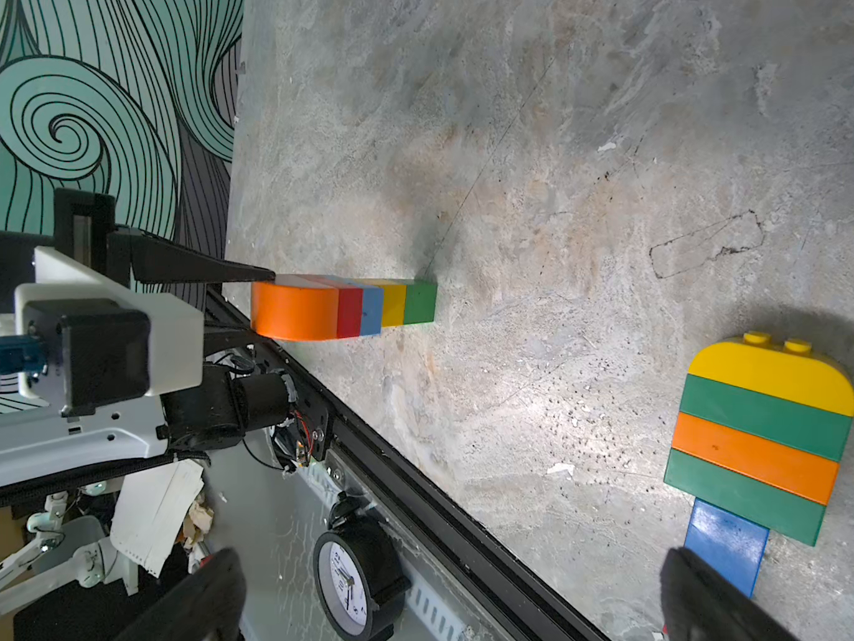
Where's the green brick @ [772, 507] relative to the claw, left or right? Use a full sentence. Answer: The lateral correction needed for the green brick @ [772, 507] is to the right.
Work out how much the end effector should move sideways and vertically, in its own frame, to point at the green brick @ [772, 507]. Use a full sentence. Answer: To line the gripper up with the green brick @ [772, 507] in its own frame, it should move 15.1 centimetres right and 6.6 centimetres down.
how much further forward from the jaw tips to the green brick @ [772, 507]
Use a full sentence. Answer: The forward offset of the green brick @ [772, 507] from the gripper's fingertips along the approach axis is 8.1 centimetres.
